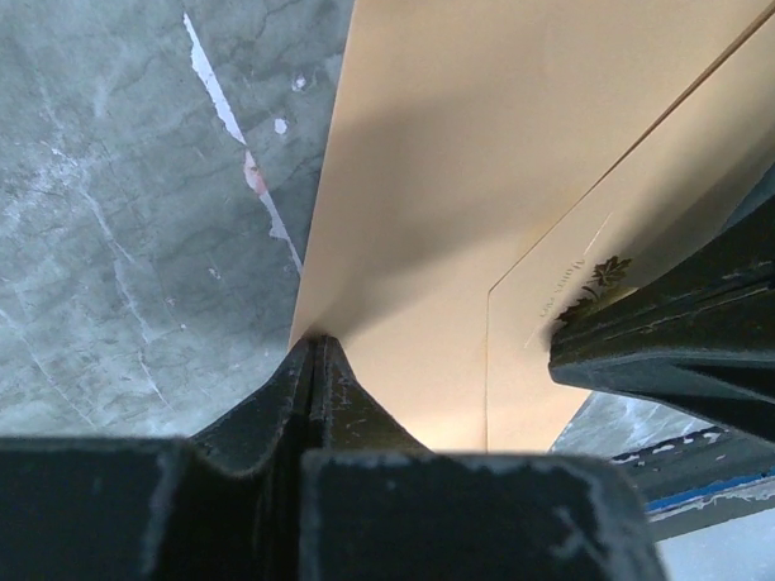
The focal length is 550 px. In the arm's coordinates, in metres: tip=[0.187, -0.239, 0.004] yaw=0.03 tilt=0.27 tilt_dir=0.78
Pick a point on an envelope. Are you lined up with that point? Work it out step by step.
Envelope: pixel (522, 75)
Spot straight below the gripper: (317, 343)
Error right in the picture: about 0.041 m
Error up in the picture: about 0.072 m
Picture right, in the arm's axes = (cos(yaw), sin(yaw)) = (cos(0.03), sin(0.03)) = (1.000, 0.030)
Picture up, in the arm's axes = (-sin(yaw), cos(yaw)) = (-0.030, 1.000)
Move = error right * picture right + error up * picture up = 0.041 * (1.000, 0.030) + 0.072 * (-0.030, 1.000) = (0.039, 0.073) m
Goal = tip + move = (0.187, -0.239) + (0.039, 0.073) = (0.226, -0.166) m
Length of the move = sqrt(0.039^2 + 0.073^2) = 0.083 m
Lined up (within 0.02 m)? 0.083 >= 0.02, so no
